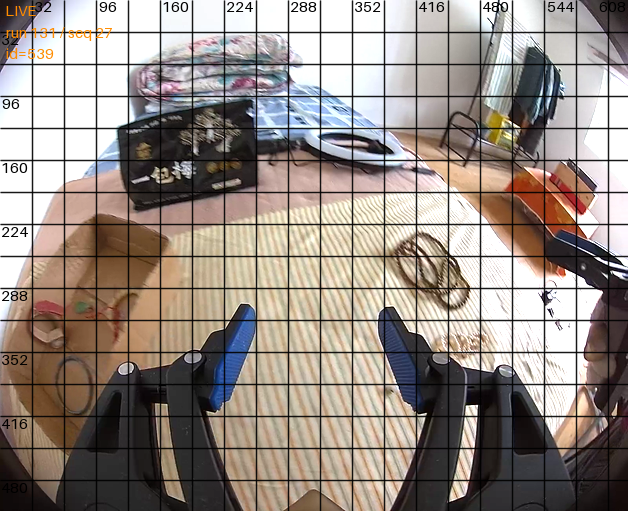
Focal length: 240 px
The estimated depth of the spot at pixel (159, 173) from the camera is 31.4 centimeters.
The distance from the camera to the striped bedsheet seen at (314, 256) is 30.8 centimeters.
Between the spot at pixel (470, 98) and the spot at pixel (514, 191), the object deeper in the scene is the spot at pixel (470, 98).
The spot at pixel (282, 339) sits 22.8 centimeters from the camera.
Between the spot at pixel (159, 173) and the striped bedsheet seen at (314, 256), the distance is 27.7 centimeters.
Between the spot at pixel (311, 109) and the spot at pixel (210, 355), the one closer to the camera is the spot at pixel (210, 355).
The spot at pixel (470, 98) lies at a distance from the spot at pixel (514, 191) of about 110.8 centimeters.
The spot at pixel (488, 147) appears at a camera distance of 192.1 centimeters.
